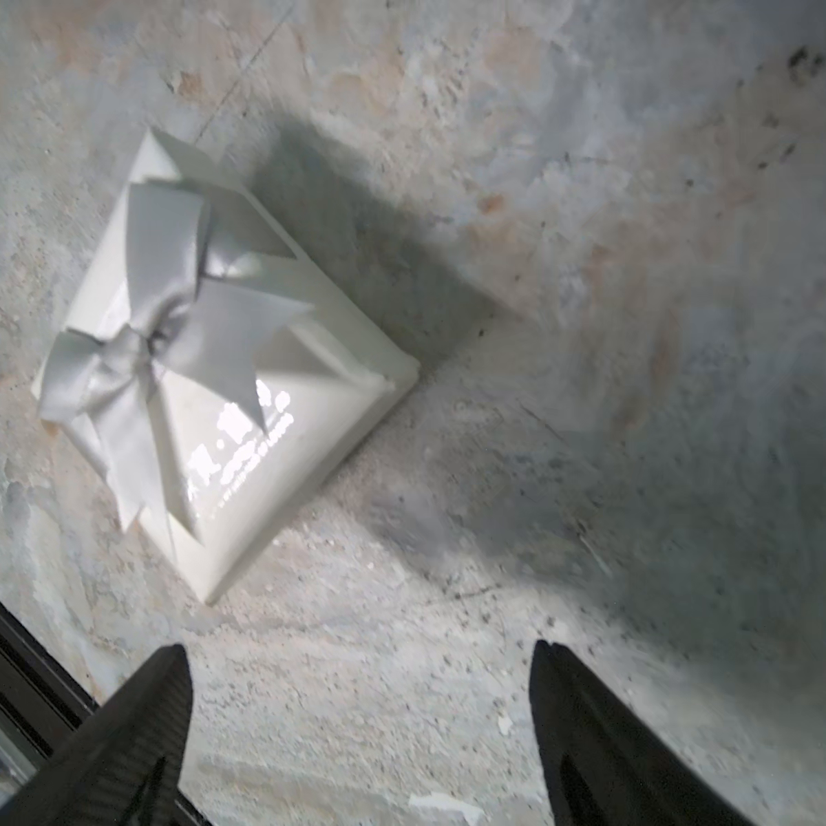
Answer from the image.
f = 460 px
How far would my fingertips travel in a straight line to get to the white ribboned jewelry box at 239,474?
Answer:
Roughly 4.5 centimeters
